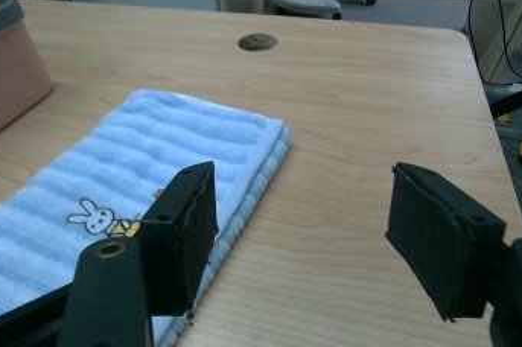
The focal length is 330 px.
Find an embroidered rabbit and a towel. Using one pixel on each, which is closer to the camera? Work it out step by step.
Embroidered rabbit: at (99, 221), depth ≈ 21.0 cm
Towel: at (169, 131), depth ≈ 26.5 cm
Compare the depths: 21.0 < 26.5
Answer: embroidered rabbit
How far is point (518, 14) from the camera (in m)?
1.153
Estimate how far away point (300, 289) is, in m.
0.187
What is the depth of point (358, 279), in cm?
19.0
